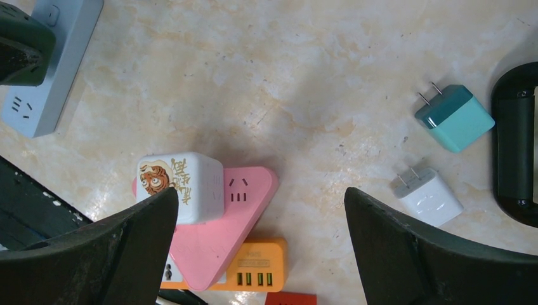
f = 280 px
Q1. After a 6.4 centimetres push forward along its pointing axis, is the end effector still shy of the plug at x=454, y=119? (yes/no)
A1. Yes

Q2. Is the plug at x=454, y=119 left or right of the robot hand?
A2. right

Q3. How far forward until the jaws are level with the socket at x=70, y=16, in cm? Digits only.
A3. 18.7

